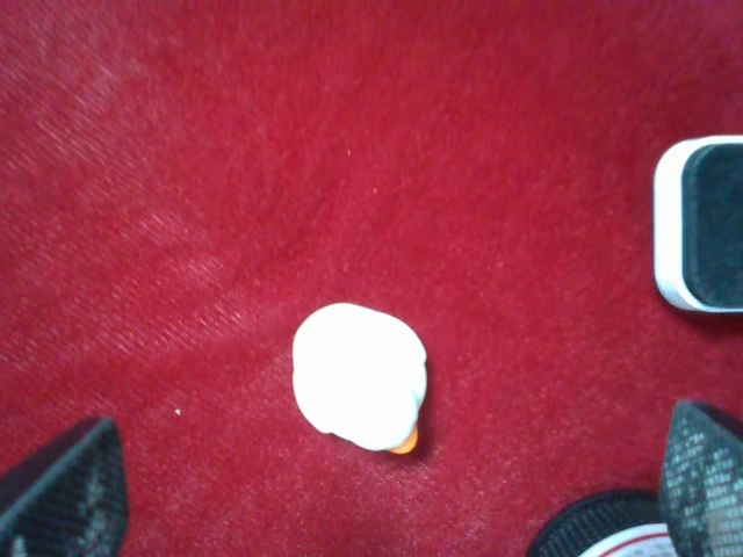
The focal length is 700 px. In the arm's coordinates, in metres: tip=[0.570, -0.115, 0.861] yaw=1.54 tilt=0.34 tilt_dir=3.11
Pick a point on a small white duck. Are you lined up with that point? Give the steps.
Small white duck: pixel (358, 391)
Spot straight below the gripper: (383, 358)
Error right in the image ≈ -0.009 m
Error up in the image ≈ -0.009 m
Image right, in the arm's axes = (cos(yaw), sin(yaw)) = (cos(1.54), sin(1.54)) = (0.031, 1.000)
Image up, in the arm's axes = (-sin(yaw), cos(yaw)) = (-1.000, 0.031)
Move = error right × image right + error up × image up = -0.009 × (0.031, 1.000) + (-0.009) × (-1.000, 0.031) = (0.009, -0.009) m
Goal = tip + move = (0.570, -0.115) + (0.009, -0.009) = (0.579, -0.124) m
Distance to move = √(0.009² + (-0.009)²) = 0.013 m
Lined up (within 0.02 m)? 0.013 < 0.02, so yes
